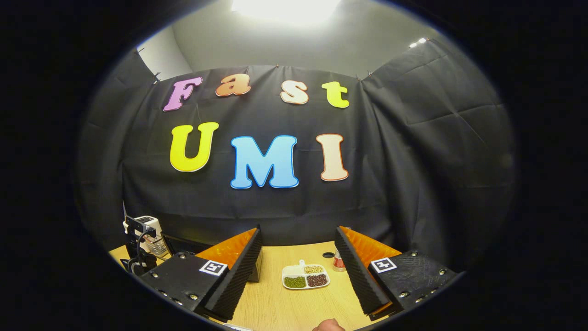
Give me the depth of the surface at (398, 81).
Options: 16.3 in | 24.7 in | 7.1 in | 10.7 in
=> 24.7 in
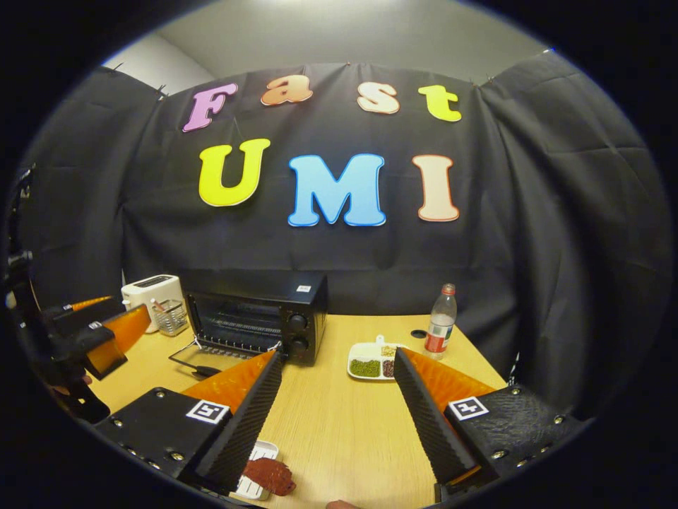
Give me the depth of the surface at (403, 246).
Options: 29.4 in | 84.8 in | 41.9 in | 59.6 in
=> 29.4 in
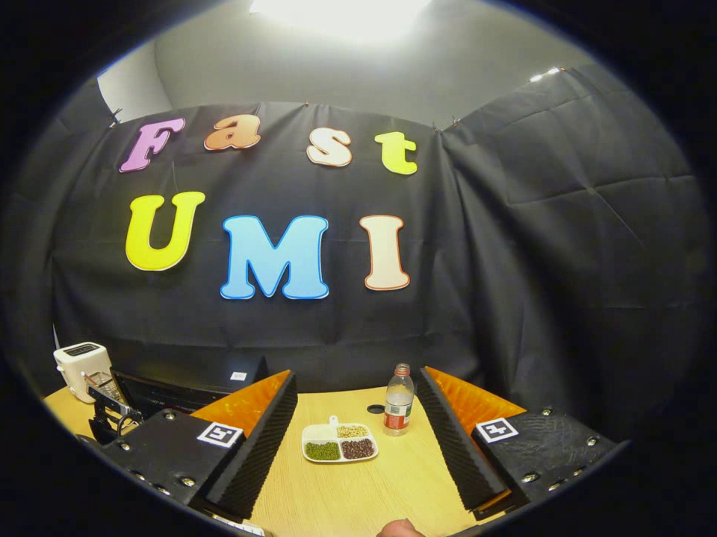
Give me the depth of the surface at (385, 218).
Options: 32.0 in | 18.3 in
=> 32.0 in
